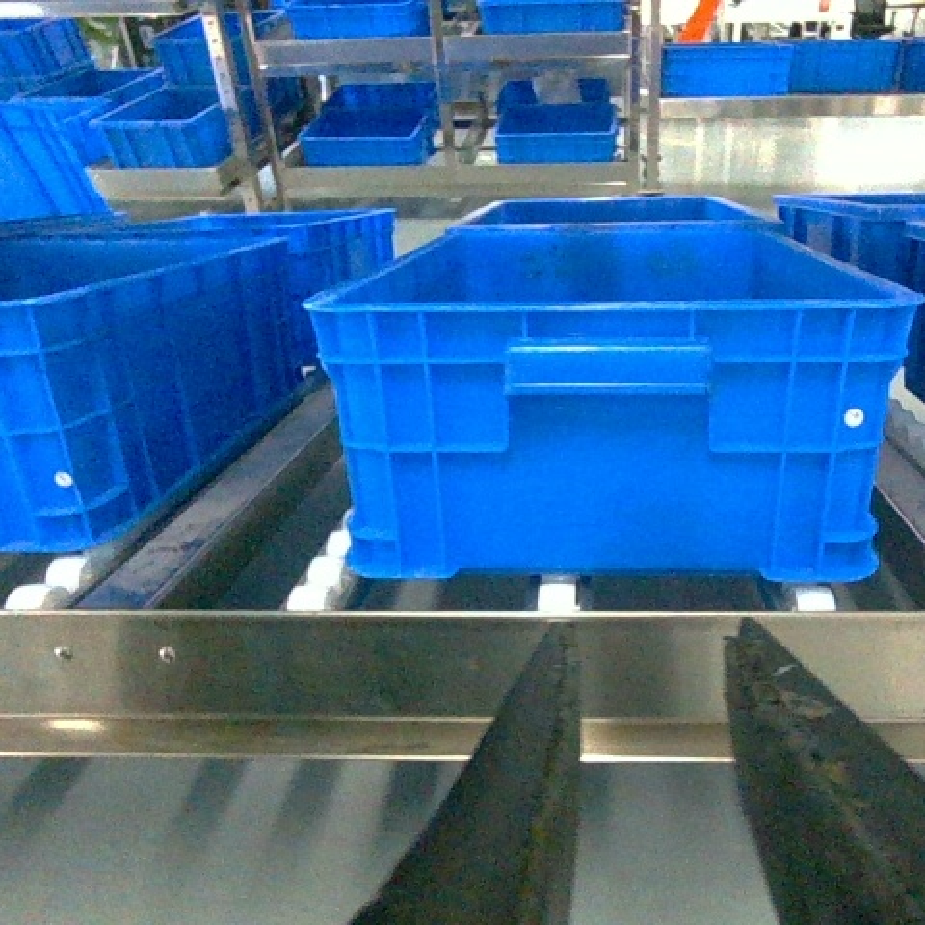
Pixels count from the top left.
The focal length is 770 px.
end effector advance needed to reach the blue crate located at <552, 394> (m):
0.282
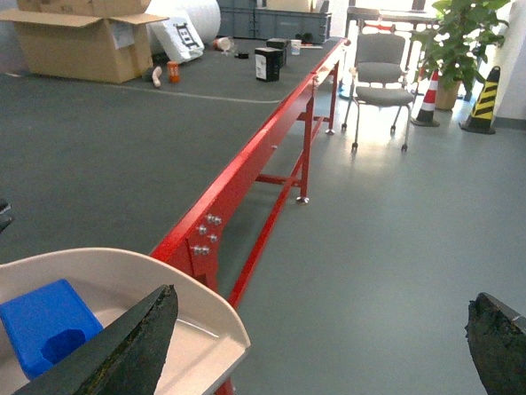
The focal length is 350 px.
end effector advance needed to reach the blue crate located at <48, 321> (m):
0.097
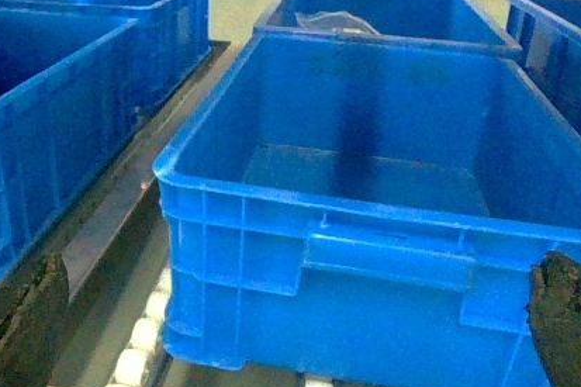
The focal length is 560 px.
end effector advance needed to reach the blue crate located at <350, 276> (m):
0.206
